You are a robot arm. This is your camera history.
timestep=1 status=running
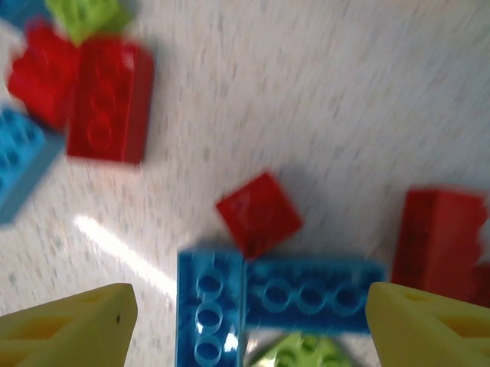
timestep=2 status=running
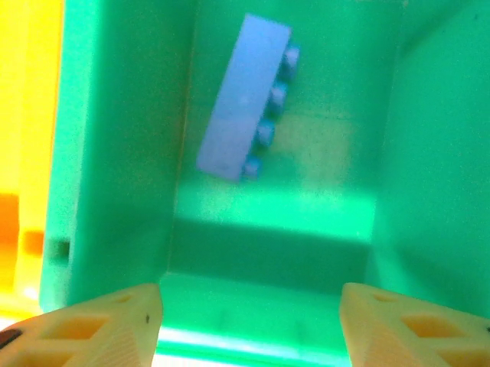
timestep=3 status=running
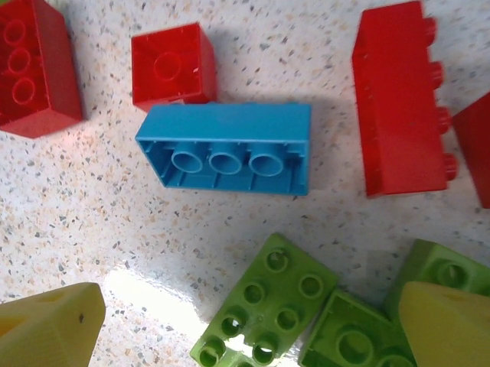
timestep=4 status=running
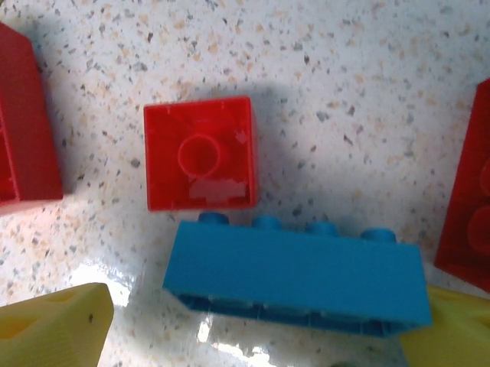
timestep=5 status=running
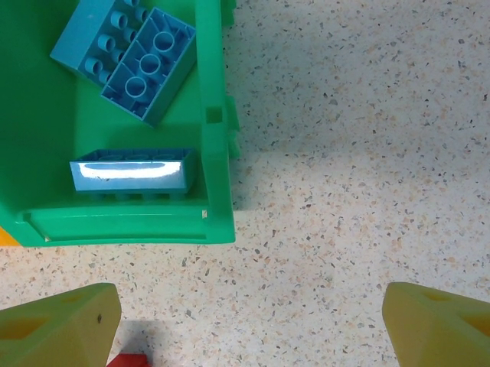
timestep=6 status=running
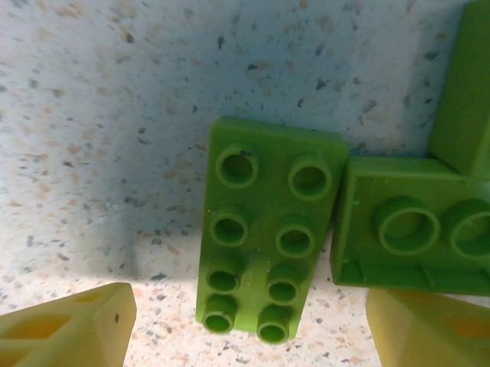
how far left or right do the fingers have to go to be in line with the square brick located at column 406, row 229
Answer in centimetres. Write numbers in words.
Four centimetres to the right
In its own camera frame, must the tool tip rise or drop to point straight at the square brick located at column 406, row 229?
Up
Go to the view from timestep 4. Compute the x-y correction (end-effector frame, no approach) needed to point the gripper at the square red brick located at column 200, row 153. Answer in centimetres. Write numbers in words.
Two centimetres to the left / four centimetres up
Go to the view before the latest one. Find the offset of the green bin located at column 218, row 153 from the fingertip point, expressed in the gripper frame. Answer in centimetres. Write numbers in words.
One centimetre to the left / three centimetres up / four centimetres forward
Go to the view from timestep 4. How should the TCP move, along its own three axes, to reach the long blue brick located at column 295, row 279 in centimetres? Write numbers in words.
One centimetre to the right / two centimetres up / one centimetre back
